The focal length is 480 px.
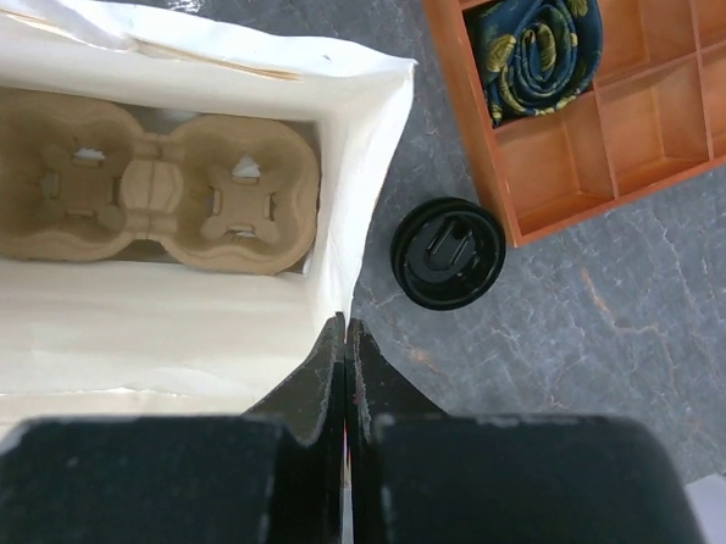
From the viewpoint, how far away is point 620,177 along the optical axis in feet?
1.328

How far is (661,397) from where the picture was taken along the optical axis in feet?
1.622

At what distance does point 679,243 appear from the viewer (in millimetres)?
449

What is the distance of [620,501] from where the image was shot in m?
0.031

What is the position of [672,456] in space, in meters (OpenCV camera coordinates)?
(0.334, 0.200, 0.519)

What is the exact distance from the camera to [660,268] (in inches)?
17.83

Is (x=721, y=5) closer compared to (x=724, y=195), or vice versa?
(x=721, y=5)

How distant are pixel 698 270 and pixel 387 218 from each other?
0.314 meters

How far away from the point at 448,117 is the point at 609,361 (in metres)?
0.288

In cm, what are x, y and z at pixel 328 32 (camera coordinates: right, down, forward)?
(-2.5, -17.6, 34.6)

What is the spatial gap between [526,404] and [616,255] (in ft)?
0.537

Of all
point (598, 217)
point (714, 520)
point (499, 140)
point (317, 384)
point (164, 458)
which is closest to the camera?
point (164, 458)

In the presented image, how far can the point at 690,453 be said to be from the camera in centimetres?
52.2

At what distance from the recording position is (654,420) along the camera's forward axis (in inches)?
19.73

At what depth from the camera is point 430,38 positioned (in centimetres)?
36.0

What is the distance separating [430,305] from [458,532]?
1.172 ft

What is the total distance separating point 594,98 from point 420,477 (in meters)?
0.382

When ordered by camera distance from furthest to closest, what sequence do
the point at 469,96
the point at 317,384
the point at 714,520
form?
the point at 714,520 > the point at 469,96 > the point at 317,384

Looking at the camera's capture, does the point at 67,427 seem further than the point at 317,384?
No

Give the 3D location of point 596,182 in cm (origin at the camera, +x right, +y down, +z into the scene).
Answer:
(18.8, -7.2, 38.6)

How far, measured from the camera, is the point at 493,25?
1.053ft

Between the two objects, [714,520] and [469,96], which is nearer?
[469,96]

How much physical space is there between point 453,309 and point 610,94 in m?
0.215
